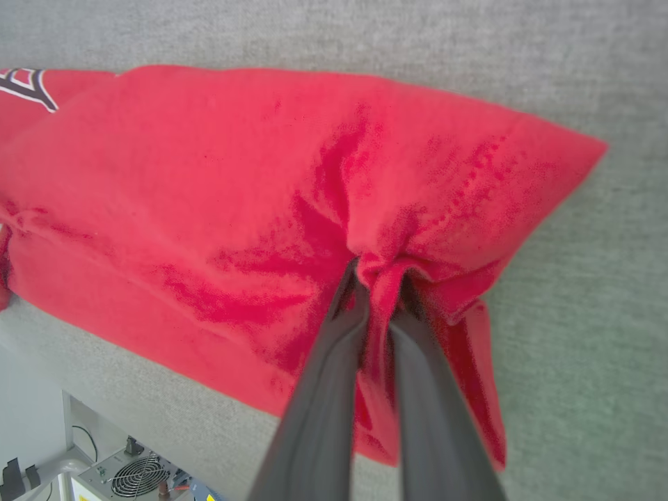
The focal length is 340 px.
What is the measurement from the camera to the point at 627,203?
0.253 feet

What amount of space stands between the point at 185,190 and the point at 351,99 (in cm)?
8.4

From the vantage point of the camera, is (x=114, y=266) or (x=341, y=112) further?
(x=114, y=266)

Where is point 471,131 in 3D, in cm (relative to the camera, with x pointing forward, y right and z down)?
(8.7, 3.6, -3.2)

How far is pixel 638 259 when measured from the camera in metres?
0.077

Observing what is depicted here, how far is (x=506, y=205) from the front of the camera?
0.087 meters

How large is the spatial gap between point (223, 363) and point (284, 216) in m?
0.084

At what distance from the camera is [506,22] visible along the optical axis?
85 millimetres

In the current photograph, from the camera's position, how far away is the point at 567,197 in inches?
3.31

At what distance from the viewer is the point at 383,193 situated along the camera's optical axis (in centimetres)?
9.8

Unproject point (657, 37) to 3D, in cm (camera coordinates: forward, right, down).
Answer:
(7.0, 7.7, -5.1)

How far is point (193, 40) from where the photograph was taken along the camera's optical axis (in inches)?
5.60

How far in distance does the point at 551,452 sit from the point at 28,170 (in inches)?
11.23

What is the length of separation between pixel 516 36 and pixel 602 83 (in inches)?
1.00

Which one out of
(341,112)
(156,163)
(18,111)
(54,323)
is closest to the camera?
(341,112)

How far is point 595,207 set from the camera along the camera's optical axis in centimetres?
8.1

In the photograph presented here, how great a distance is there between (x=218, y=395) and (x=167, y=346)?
37 mm

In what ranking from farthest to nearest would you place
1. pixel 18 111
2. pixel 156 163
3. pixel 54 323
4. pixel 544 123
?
pixel 54 323 → pixel 18 111 → pixel 156 163 → pixel 544 123

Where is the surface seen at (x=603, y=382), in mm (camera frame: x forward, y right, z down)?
(86, 74, 37)

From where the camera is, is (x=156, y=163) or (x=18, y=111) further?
(x=18, y=111)

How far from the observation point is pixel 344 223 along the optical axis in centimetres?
11.3

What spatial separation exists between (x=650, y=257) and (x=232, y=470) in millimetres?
202

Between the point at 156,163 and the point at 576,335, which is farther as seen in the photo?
the point at 156,163
